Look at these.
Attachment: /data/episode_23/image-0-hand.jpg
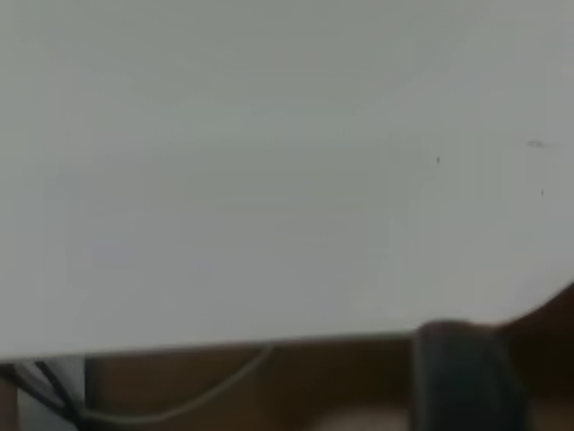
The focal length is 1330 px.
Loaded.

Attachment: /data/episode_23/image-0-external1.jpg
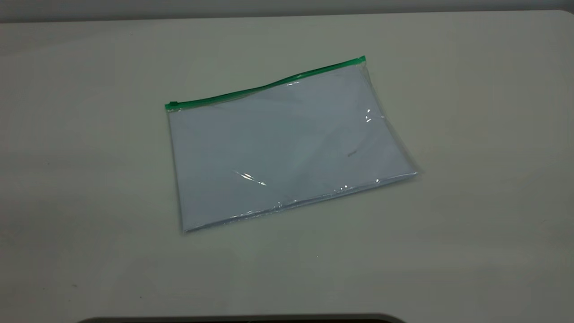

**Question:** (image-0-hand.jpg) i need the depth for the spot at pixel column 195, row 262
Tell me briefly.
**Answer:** That's 45.1 centimetres.

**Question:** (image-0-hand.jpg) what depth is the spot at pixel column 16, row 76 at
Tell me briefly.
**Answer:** Its depth is about 46.1 centimetres.

